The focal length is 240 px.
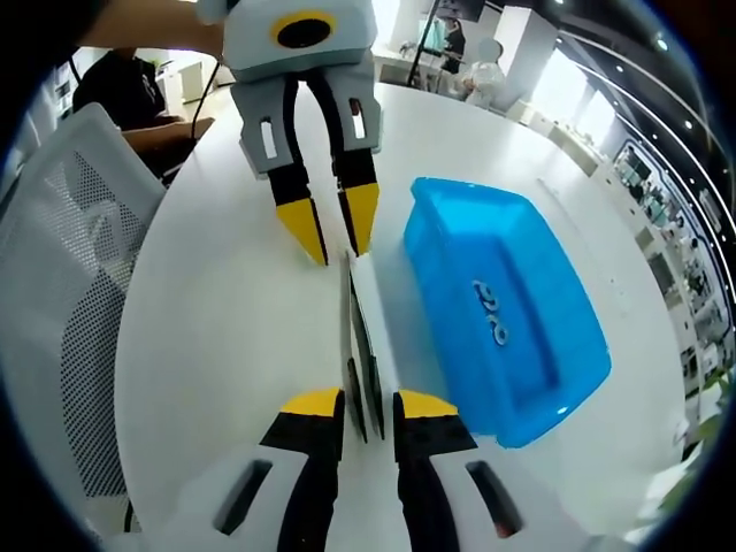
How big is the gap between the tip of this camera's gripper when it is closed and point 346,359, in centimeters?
2.6

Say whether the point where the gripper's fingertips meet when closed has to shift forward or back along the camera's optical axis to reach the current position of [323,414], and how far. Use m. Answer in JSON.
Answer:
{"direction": "back", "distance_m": 0.042}

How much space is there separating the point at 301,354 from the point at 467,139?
0.44m

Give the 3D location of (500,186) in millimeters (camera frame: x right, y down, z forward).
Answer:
(181, -131, 286)

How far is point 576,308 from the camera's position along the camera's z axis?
13.8cm

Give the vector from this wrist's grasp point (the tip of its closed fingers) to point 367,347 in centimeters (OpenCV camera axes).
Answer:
(-0.6, -2.2, 1.5)

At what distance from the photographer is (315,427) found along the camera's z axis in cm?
7.4

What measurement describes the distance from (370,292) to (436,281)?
4.4 cm

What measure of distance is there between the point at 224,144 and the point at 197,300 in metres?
0.23

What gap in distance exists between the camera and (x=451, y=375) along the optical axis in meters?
0.13

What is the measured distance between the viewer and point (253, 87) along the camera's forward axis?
0.09 metres

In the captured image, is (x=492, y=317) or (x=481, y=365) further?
(x=492, y=317)

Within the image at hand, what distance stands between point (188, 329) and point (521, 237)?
27.1 centimetres

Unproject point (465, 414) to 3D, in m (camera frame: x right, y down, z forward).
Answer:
(0.054, 0.076, 0.116)

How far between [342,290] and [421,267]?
5.6 centimetres

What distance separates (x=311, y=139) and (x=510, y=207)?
0.24 m

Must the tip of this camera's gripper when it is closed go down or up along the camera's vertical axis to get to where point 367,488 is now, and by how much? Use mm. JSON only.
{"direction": "down", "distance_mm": 49}

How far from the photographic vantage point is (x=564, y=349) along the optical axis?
0.15 meters

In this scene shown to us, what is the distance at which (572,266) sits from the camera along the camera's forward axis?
0.467 feet

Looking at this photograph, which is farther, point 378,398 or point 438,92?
point 438,92

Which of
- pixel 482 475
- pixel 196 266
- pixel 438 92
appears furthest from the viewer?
pixel 438 92

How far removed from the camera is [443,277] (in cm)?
13.7

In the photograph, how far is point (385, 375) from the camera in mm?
133

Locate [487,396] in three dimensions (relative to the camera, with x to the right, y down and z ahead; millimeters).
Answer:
(57, 57, 101)

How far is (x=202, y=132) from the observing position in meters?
0.44

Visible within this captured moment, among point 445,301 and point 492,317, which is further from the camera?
point 492,317

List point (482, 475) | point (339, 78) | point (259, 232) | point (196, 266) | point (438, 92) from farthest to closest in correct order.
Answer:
point (438, 92) > point (259, 232) > point (196, 266) > point (339, 78) > point (482, 475)
